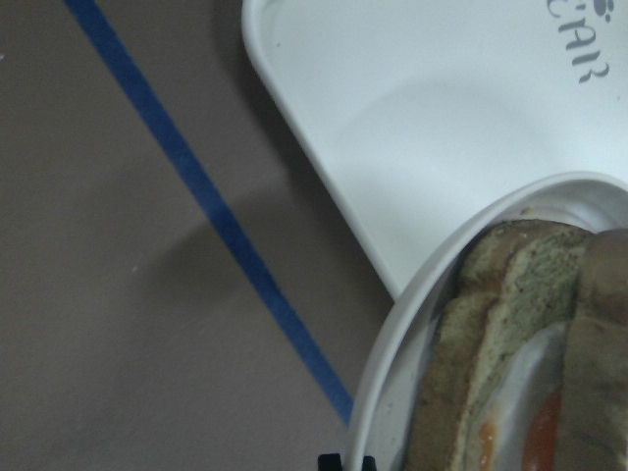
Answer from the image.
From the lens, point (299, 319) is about 20.5 cm away.
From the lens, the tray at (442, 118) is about 22.7 cm away.
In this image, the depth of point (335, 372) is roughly 21.3 cm.
